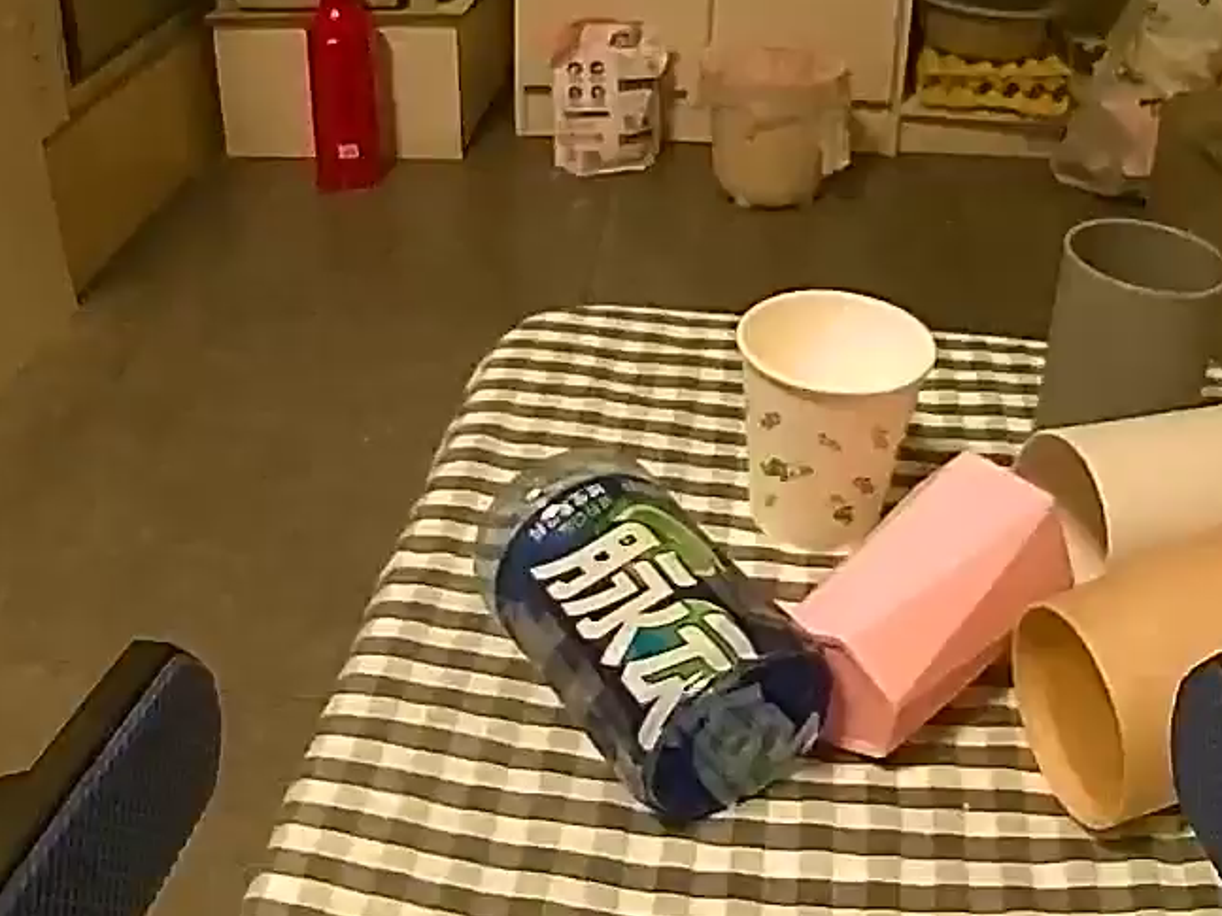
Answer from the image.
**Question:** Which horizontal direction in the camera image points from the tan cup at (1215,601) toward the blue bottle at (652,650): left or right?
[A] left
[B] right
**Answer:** A

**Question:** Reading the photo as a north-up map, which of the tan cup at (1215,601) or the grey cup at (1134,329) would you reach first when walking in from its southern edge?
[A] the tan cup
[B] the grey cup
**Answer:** A

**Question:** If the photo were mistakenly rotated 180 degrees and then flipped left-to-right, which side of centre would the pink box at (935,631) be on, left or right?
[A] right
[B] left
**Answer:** A

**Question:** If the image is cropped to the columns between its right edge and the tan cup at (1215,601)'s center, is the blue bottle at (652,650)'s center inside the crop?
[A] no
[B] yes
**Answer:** A

